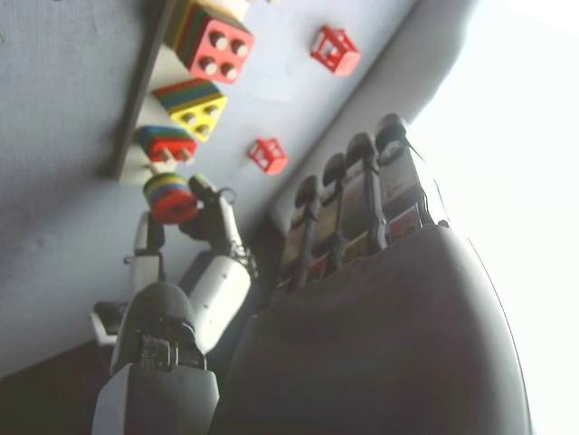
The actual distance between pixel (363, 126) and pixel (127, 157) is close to 41.3 cm.
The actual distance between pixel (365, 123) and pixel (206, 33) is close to 41.5 cm.
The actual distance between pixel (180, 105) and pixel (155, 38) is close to 4.8 cm.
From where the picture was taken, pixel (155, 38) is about 21.1 cm away.
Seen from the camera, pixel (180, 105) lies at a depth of 23.8 cm.
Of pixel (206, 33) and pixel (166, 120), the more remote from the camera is pixel (166, 120).
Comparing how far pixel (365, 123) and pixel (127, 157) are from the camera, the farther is pixel (365, 123).
